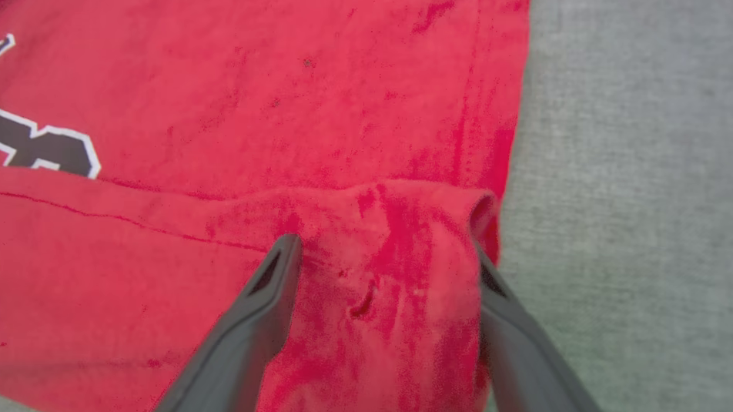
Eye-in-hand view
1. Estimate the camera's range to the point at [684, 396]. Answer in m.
The camera is 0.089 metres from the point at [684, 396].
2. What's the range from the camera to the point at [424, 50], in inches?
The camera is 5.2 inches from the point at [424, 50].
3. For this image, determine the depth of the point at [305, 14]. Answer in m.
0.148 metres or so.
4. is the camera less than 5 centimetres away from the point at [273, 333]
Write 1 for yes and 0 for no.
0
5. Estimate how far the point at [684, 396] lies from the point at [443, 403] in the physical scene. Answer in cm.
Roughly 6.2 centimetres.
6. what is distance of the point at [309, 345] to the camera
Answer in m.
It's 0.104 metres away.
